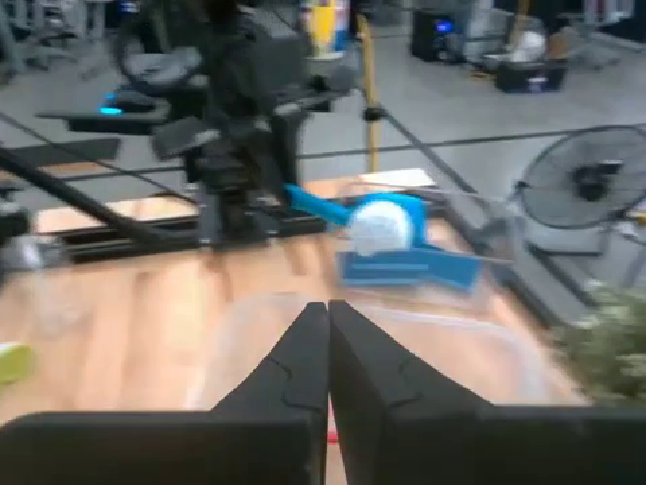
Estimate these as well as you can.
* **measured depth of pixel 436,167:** 2.91 m
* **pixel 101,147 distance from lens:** 3.08 m
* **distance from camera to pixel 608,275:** 2.03 m
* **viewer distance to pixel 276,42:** 0.30 m
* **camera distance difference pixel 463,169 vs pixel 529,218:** 0.54 m
